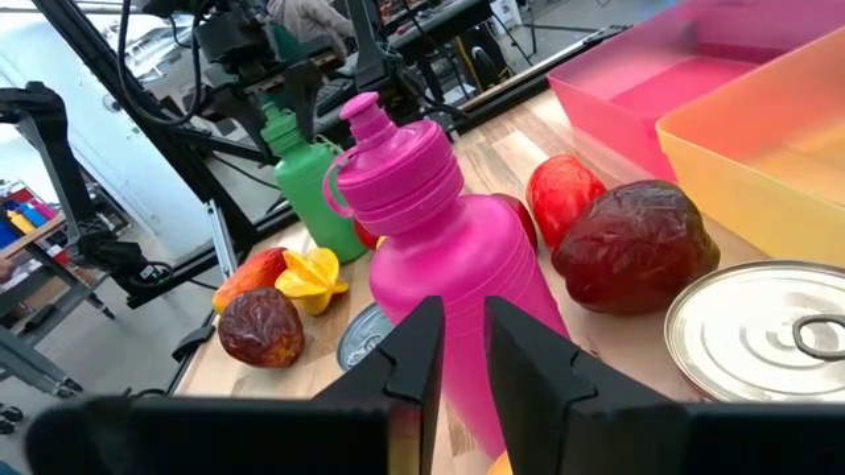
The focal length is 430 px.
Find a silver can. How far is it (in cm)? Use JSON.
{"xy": [755, 318], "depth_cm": 19.3}
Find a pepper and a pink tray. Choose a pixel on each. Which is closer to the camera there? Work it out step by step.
Pepper: at (309, 283), depth ≈ 44.6 cm
Pink tray: at (710, 38), depth ≈ 50.7 cm
Compare the depths: 44.6 < 50.7
Answer: pepper
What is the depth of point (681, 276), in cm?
24.0
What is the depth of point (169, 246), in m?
4.063
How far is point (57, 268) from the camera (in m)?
3.346
